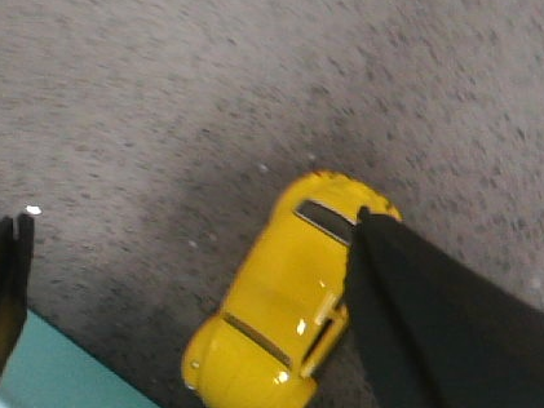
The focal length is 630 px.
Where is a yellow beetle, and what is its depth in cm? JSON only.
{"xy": [251, 362], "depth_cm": 23.2}
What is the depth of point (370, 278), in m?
0.102
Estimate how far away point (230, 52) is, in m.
0.302
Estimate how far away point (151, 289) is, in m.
0.283
